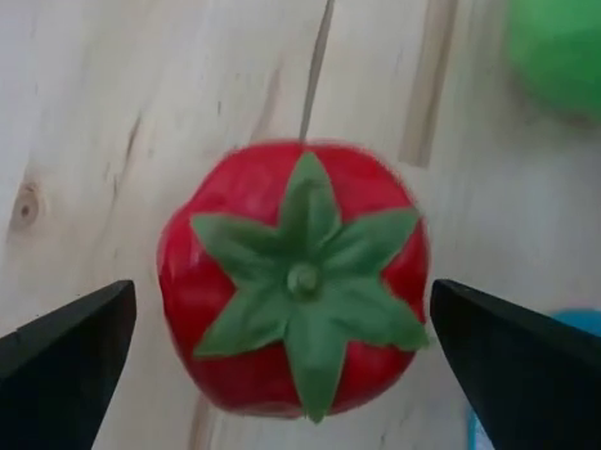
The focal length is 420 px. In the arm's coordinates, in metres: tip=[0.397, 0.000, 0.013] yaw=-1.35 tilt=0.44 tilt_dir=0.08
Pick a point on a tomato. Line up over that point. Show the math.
Tomato: at (292, 282)
Where the gripper would land: (286, 294)
Offset right in the image ≈ -0.004 m
Offset up in the image ≈ 0.005 m
Image right, in the arm's axes = (cos(yaw), sin(yaw)) = (cos(-1.35), sin(-1.35)) = (0.219, -0.976)
Image up, in the arm's axes = (-sin(yaw), cos(yaw)) = (0.976, 0.219)
Move = offset right * image right + offset up * image up = -0.004 * (0.219, -0.976) + 0.005 * (0.976, 0.219) = (0.004, 0.005) m
Goal = tip + move = (0.397, 0.000) + (0.004, 0.005) = (0.401, 0.005) m
Length of the move = sqrt(0.004^2 + 0.005^2) = 0.006 m
Lined up already (within 0.02 m)? 0.006 < 0.02, so yes
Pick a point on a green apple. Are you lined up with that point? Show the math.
Green apple: at (587, 45)
Where the gripper would land: (286, 294)
Offset right in the image ≈ 0.077 m
Offset up in the image ≈ 0.064 m
Image right, in the arm's axes = (cos(yaw), sin(yaw)) = (cos(-1.35), sin(-1.35)) = (0.219, -0.976)
Image up, in the arm's axes = (-sin(yaw), cos(yaw)) = (0.976, 0.219)
Move = offset right * image right + offset up * image up = 0.077 * (0.219, -0.976) + 0.064 * (0.976, 0.219) = (0.079, -0.061) m
Goal = tip + move = (0.397, 0.000) + (0.079, -0.061) = (0.476, -0.061) m
Length of the move = sqrt(0.079^2 + (-0.061)^2) = 0.100 m
Lined up (within 0.02 m)? 0.100 >= 0.02, so no
